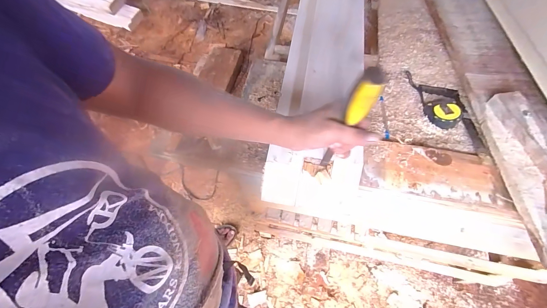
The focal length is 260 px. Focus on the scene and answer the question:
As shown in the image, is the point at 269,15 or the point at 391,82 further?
the point at 269,15

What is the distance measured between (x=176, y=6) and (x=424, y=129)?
2.275 meters

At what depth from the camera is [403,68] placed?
72.3 centimetres

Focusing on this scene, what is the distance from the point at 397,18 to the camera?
32.85 inches

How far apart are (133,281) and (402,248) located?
33.37 inches

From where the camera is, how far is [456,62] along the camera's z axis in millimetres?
670

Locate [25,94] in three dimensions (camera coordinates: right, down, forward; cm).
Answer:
(-15.9, -3.8, 16.7)

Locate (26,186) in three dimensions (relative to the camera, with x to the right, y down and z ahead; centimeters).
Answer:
(-14.8, 2.0, 15.5)

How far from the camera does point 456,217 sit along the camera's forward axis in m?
0.544

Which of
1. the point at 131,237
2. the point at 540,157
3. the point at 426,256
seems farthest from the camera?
the point at 426,256

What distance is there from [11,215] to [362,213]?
23.63 inches

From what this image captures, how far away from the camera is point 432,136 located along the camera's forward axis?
0.601 metres

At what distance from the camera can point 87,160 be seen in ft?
0.649

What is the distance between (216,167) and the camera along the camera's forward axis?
568mm

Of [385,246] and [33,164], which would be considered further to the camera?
[385,246]

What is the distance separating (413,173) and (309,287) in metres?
0.818

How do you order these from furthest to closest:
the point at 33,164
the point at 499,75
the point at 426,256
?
the point at 426,256
the point at 499,75
the point at 33,164

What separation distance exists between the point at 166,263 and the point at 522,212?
1.974 ft

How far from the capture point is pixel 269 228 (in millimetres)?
1063

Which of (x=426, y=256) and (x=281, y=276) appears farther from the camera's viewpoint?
(x=281, y=276)

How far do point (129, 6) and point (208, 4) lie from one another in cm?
60.7

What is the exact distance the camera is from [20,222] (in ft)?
0.502

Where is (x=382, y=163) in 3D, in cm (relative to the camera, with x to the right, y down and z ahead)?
(22.8, 2.0, 54.2)
